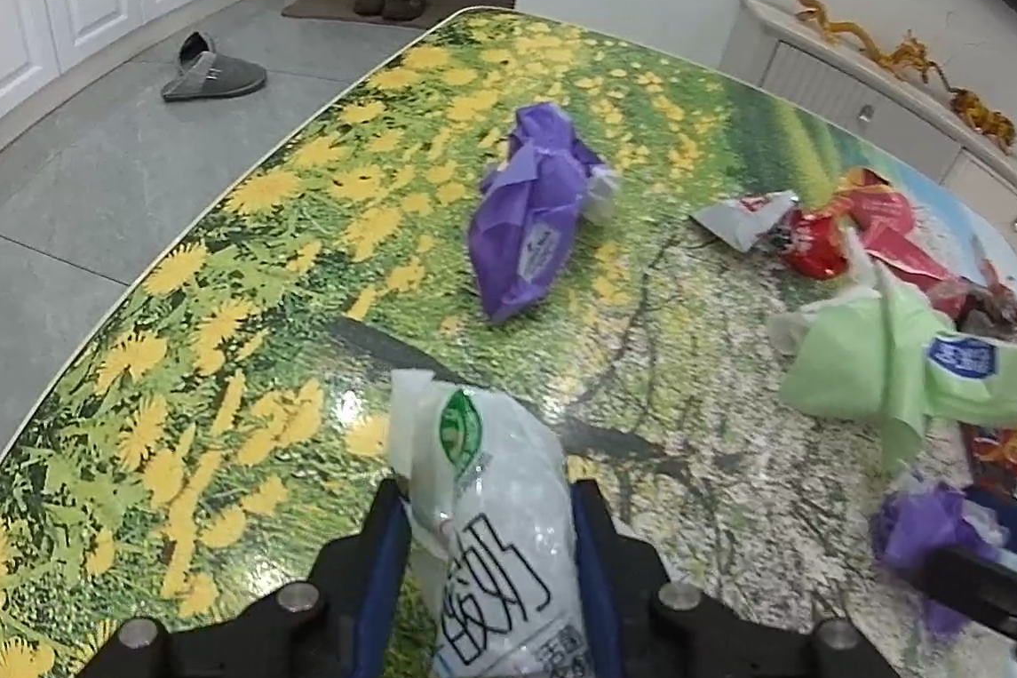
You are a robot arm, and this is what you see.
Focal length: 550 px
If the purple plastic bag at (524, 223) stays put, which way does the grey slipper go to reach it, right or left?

Right

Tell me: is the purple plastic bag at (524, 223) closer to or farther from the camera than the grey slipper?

Closer

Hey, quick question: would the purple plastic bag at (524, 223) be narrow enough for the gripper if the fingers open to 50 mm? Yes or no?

Yes

